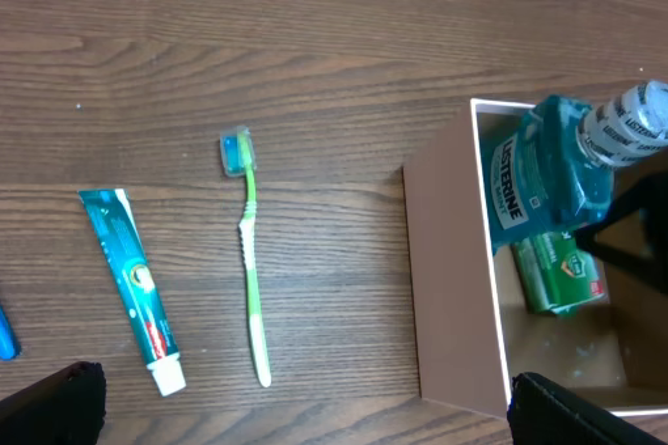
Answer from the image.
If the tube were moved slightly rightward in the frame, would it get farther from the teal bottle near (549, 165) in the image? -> no
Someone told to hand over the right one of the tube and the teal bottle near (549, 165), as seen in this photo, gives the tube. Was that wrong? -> yes
